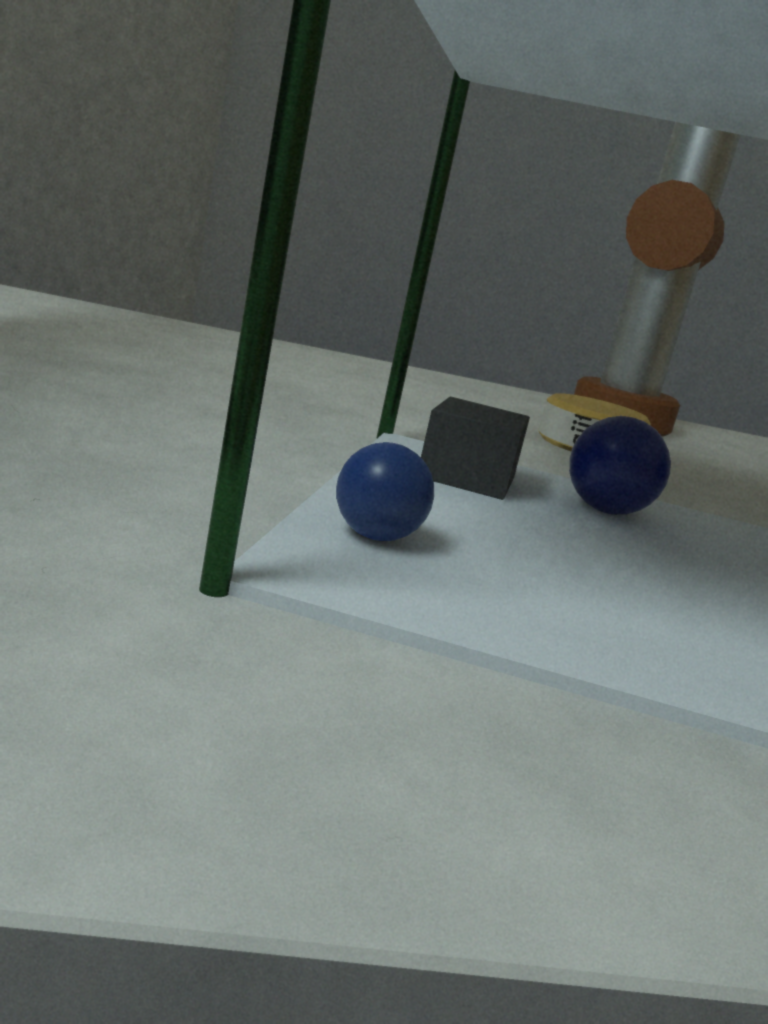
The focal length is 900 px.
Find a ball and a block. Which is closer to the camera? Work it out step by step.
Ball: pixel (385, 491), depth: about 37.0 cm
Block: pixel (474, 446), depth: about 49.9 cm
Compare the depths: 37.0 < 49.9
Answer: ball
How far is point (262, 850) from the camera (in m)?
0.199
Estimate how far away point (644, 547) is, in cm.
47.3
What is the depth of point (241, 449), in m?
0.302
